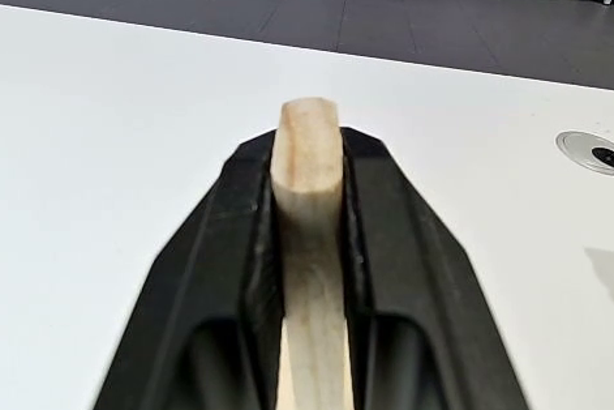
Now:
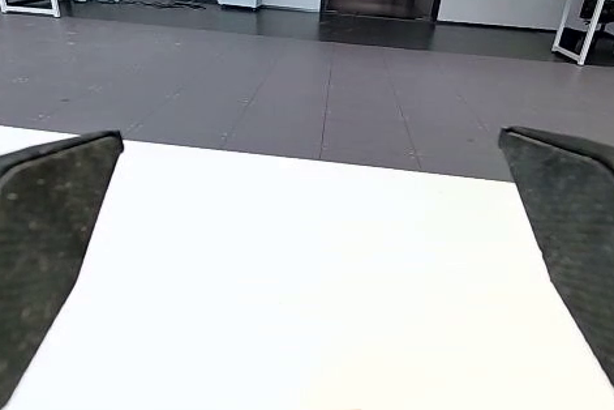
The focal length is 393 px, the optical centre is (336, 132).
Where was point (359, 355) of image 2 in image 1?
hidden
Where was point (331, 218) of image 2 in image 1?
[342, 94]
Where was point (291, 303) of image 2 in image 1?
hidden
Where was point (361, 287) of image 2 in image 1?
hidden
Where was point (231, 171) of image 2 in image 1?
[247, 54]
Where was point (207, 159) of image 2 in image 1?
[224, 44]
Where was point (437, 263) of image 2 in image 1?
[440, 132]
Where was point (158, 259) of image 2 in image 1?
[182, 113]
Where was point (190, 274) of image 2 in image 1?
[213, 125]
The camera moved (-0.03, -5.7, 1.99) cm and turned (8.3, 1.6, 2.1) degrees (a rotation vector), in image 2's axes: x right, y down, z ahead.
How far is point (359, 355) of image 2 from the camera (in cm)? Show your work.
Match in image 1: hidden, so can't triangulate
Depth by eye ≈ 22.9 cm
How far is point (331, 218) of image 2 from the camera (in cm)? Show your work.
Match in image 1: (342, 94)
Lens distortion: small
Corrected for the turn = (342, 94) rotated by (-8.3, -1.6, -2.1) degrees = (331, 151)
Parallax in y = 151 - 218 = -67 px
Pixels from centre = 151 - 132 = 19 px
Depth = (focal length · move down - pixels from centre · move ahead) / parallax = (393 · (-5.7) - 19 · 1.99) / (-67) = (-2240.1 - 37.81) / (-67) = -2277.91 / (-67) = 34.0 cm
